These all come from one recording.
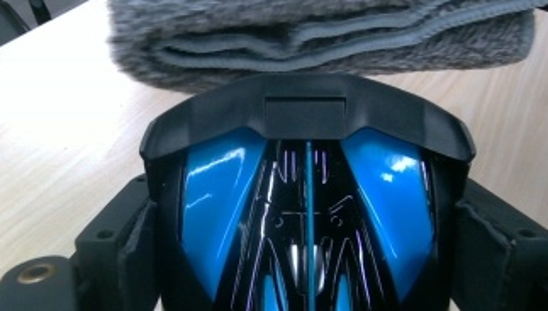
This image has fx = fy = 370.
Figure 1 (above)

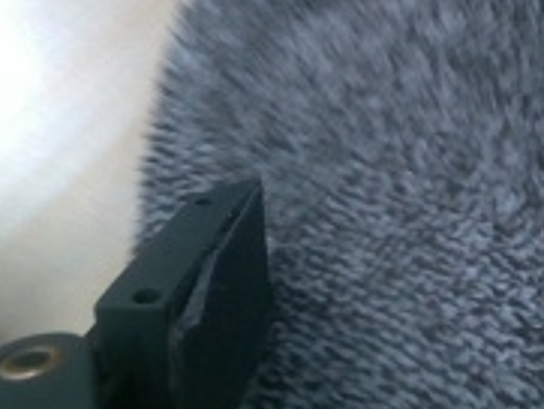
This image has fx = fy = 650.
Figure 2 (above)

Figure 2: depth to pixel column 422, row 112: 112 mm
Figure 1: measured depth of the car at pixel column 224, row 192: 71 mm
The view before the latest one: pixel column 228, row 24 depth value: 126 mm
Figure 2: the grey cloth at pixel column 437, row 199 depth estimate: 106 mm
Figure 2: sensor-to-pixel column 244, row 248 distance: 88 mm
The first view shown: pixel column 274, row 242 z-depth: 69 mm
